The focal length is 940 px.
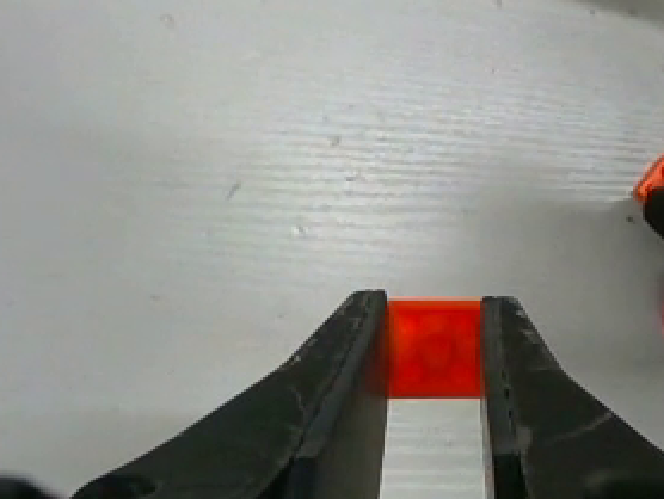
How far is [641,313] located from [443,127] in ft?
0.250

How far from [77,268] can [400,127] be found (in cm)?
8.6

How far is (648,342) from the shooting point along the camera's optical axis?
0.827ft

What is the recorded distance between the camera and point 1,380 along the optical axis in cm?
22.1

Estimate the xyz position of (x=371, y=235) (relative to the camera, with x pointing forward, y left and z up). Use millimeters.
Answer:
(241, -11, 4)

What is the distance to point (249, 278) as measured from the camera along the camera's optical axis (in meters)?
0.234

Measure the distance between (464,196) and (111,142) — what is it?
0.293 feet

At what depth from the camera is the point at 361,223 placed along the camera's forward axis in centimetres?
24.1

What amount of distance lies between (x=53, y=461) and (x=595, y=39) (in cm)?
17.9

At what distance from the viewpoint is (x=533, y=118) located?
25.5 cm

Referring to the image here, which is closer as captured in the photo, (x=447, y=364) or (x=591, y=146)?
(x=447, y=364)

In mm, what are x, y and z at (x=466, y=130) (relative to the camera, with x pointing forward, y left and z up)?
(251, -37, 32)

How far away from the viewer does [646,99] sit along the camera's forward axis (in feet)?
0.862

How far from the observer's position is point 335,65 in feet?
0.808

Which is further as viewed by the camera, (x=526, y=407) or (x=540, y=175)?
(x=540, y=175)

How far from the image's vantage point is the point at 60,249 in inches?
8.95

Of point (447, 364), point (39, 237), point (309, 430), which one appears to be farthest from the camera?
point (39, 237)

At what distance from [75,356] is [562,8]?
0.159m

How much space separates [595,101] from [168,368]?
0.136 meters

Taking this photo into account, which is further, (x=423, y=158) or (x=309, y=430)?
(x=423, y=158)

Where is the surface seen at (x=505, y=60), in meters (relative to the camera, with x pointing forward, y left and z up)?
(0.255, -0.048, 0.053)

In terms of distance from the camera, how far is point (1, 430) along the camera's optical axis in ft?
0.721

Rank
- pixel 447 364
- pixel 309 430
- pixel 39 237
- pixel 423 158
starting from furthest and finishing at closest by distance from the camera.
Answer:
pixel 423 158 > pixel 39 237 > pixel 447 364 > pixel 309 430
